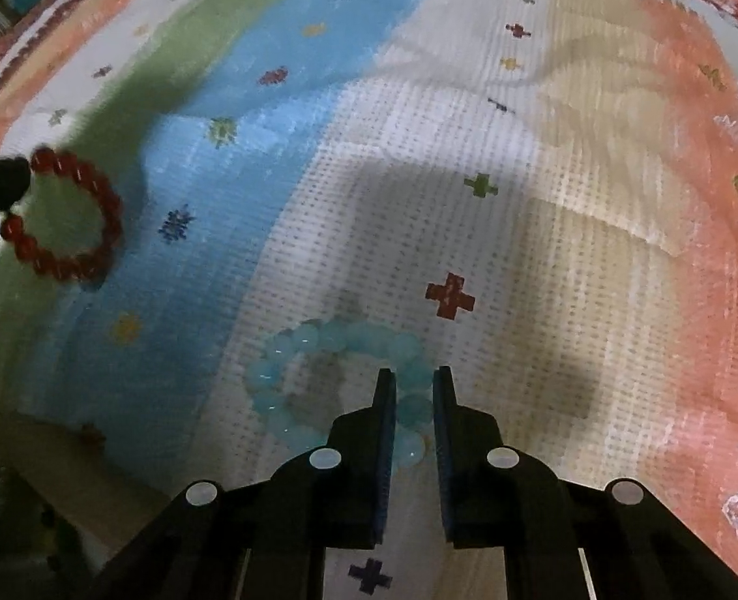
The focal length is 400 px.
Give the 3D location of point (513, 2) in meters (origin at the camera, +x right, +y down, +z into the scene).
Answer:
(0.111, -0.246, 0.248)

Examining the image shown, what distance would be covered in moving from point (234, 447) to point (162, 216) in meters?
0.122

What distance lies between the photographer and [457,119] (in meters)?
0.191

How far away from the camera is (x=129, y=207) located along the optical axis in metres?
0.193

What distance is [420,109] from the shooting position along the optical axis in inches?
7.70

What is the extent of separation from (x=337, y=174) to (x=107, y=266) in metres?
0.133

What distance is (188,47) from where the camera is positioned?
247mm

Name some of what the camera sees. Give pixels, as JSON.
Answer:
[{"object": "pale blue bead bracelet", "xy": [304, 347]}]

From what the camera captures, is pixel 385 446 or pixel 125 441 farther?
pixel 125 441

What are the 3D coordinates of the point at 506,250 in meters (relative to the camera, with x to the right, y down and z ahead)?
(0.059, -0.021, 0.166)

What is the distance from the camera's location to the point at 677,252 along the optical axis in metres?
0.160

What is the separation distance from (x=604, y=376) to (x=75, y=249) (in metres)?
0.278

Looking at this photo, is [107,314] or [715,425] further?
[107,314]

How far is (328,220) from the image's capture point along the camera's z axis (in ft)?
0.582

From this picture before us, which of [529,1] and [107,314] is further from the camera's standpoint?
[529,1]

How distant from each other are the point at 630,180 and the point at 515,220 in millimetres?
78

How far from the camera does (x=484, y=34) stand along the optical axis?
0.229m

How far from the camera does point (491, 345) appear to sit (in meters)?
0.152
